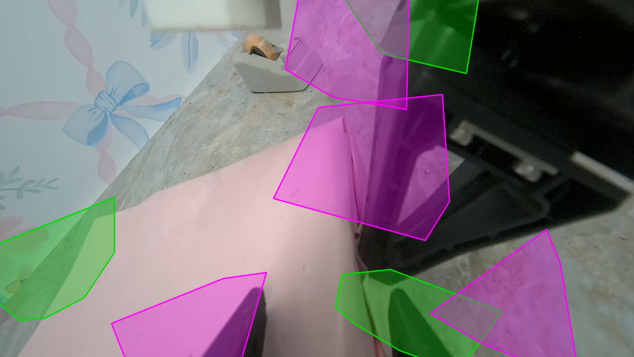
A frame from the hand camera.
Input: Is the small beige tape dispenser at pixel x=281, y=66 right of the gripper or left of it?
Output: left
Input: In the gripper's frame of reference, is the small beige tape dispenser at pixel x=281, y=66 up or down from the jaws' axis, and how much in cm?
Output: up by 2.8
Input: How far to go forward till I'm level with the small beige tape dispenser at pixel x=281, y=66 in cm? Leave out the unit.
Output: 27.2
